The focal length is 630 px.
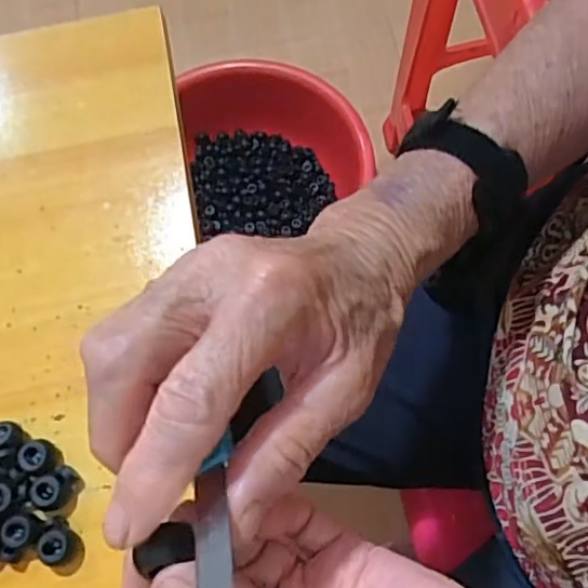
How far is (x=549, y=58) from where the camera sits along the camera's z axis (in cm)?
29.6

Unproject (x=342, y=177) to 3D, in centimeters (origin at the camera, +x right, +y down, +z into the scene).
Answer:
(7.4, -17.6, 95.3)

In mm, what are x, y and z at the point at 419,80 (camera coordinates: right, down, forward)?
(180, -305, 888)

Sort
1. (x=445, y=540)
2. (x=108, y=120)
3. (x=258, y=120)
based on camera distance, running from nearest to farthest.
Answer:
(x=108, y=120), (x=445, y=540), (x=258, y=120)

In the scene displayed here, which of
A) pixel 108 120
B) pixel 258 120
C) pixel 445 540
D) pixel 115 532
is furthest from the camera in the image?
pixel 258 120

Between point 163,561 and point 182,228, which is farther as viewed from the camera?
point 182,228

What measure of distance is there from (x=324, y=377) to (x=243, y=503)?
0.152 ft

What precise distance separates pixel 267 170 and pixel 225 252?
73.8cm

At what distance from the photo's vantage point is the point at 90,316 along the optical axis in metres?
0.36

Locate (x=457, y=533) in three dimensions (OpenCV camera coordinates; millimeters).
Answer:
(125, 182, 473)

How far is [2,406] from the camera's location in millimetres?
353

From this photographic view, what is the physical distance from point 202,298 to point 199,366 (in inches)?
1.00

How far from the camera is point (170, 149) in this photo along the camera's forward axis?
15.65 inches

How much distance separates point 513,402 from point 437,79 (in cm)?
66.7

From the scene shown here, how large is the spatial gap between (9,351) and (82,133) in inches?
5.38

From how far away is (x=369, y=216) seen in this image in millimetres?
264

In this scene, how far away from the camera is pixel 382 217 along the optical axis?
0.858ft

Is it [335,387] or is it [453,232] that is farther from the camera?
[453,232]

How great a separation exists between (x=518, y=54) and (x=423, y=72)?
0.61m

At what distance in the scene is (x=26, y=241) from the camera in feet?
1.26

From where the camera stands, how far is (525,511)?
0.33 meters

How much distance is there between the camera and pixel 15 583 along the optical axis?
1.062 feet

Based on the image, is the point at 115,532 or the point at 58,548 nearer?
the point at 115,532
